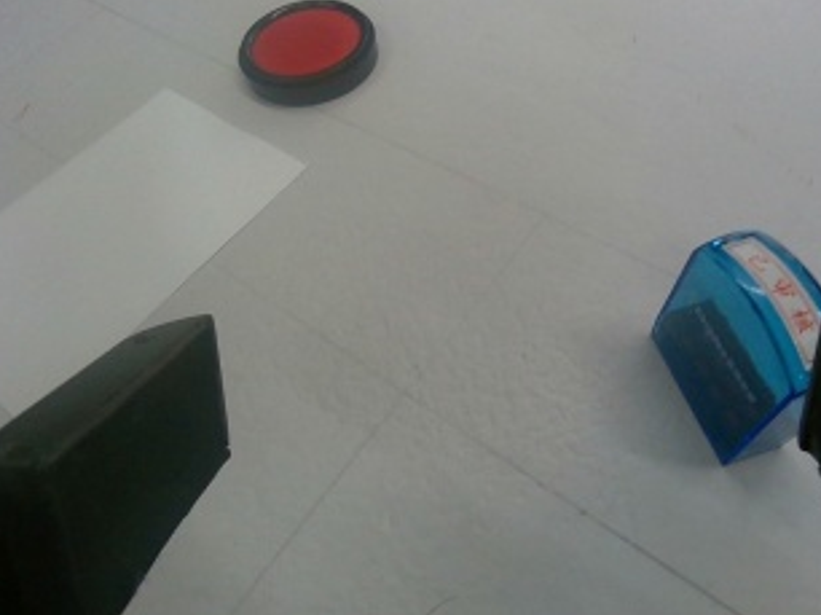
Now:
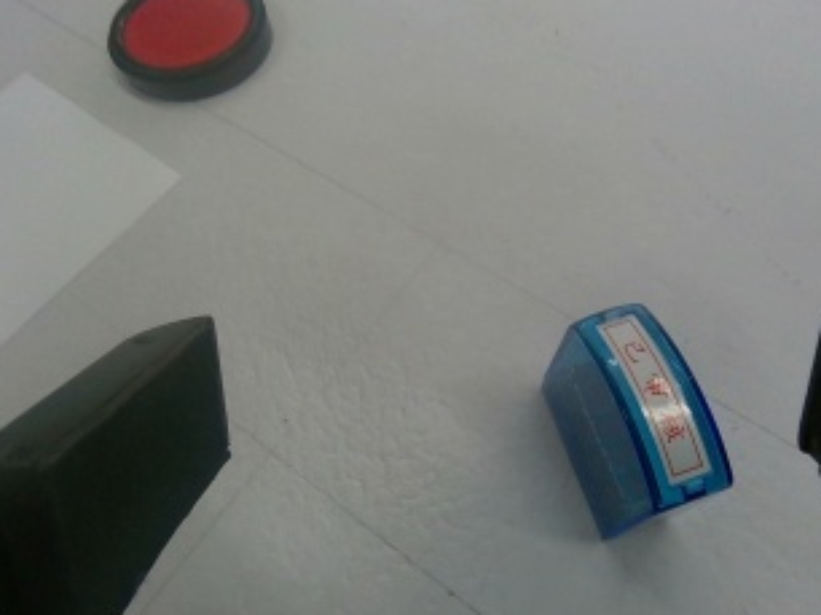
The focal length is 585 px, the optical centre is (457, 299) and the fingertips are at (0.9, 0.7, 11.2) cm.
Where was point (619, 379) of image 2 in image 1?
[748, 284]
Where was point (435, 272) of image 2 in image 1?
[543, 239]
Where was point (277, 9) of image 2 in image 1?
[382, 29]
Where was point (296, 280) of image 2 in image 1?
[416, 249]
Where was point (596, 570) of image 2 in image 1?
[719, 492]
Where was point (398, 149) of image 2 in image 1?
[499, 138]
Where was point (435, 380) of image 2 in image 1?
[551, 329]
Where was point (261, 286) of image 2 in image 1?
[385, 254]
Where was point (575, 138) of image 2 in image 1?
[660, 125]
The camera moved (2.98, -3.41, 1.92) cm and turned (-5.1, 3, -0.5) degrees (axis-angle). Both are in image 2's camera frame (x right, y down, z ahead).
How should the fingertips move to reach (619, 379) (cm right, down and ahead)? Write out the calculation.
Same point in image 1: (748, 284)
Lens distortion: small
With the camera's turn undone = (748, 284) rotated by (5.1, -3, 0.5) degrees = (713, 235)
Shift in y = 235 - 379 = -144 px
Pixels from centre = 235 - 299 = -64 px
Depth = (focal length * move down - pixels from centre * move ahead) / shift = (585 * (-3.41) - (-64) * 1.92) / (-144) = (-1994.85 - (-122.88)) / (-144) = -1871.97 / (-144) = 13.0 cm
Right of the camera = (x - centre x) * depth / focal length = (619 - 457) * 13.0 / 585 = 3.6 cm
Down from the camera = (y - centre y) * depth / focal length = (379 - 299) * 13.0 / 585 = 1.8 cm
From the fingertips = (right, down, depth) - fingertips = (3.6, 1.8, 13.0) - (0.9, 0.7, 11.2) = (2.7, 1.1, 1.8) cm
Between the fingers? maybe
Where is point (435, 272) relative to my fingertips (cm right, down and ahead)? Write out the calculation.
Same point in image 1: (543, 239)
Lens distortion: small
With the camera's turn undone = (543, 239) rotated by (5.1, -3, 0.5) degrees = (514, 187)
Shift in y = 187 - 272 = -85 px
Pixels from centre = 187 - 299 = -112 px
Depth = (focal length * move down - pixels from centre * move ahead) / shift = (585 * (-3.41) - (-112) * 1.92) / (-85) = (-1994.85 - (-215.04)) / (-85) = -1779.81 / (-85) = 20.9 cm
Right of the camera = (x - centre x) * depth / focal length = (435 - 457) * 20.9 / 585 = -0.8 cm
Down from the camera = (y - centre y) * depth / focal length = (272 - 299) * 20.9 / 585 = -1.0 cm
From the fingertips = (right, down, depth) - fingertips = (-0.8, -1.0, 20.9) - (0.9, 0.7, 11.2) = (-1.7, -1.7, 9.7) cm
Between the fingers? no
